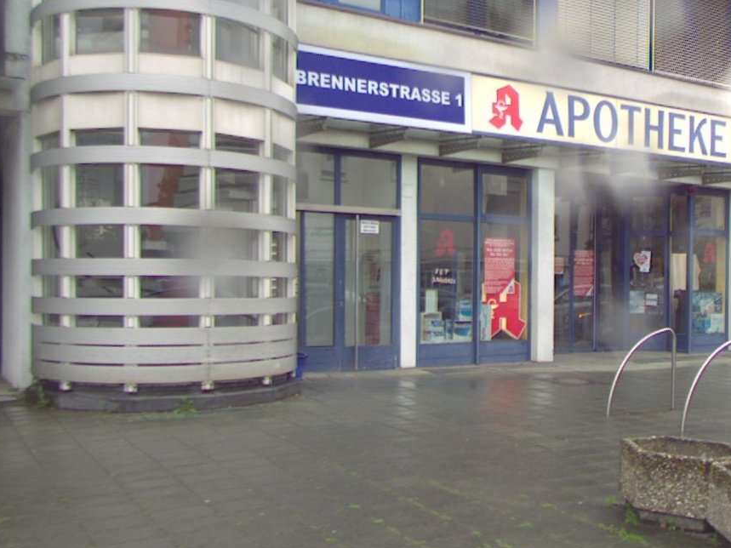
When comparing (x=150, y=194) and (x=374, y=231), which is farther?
(x=374, y=231)

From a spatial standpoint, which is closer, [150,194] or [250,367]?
[250,367]

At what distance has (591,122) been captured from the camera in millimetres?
13643

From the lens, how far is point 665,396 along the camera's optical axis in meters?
9.87

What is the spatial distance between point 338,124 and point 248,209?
10.5 ft

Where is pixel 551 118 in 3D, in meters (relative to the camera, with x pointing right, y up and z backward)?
(2.96, 2.37, -13.24)

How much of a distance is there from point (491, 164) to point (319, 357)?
4036 mm

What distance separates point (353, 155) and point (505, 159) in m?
2.43

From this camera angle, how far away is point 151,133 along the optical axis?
9.66 metres

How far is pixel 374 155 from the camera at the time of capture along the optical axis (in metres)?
12.4

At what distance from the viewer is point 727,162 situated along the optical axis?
15494mm

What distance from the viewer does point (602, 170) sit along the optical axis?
46.6 feet

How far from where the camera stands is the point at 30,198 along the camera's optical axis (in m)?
9.36

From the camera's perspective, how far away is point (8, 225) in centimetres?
1093

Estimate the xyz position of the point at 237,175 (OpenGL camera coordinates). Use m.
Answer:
(-1.36, 1.03, -9.34)

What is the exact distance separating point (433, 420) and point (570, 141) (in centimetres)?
710

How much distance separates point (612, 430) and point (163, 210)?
4.74m

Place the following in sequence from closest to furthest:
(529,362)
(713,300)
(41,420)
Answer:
(41,420)
(529,362)
(713,300)

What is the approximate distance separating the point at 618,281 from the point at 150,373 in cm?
1047

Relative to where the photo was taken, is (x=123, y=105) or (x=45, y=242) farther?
(x=45, y=242)

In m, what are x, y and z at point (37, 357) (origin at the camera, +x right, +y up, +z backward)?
(-3.43, -0.85, -9.17)

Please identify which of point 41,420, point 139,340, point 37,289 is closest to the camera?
point 41,420

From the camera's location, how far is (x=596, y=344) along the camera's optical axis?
15.9 m
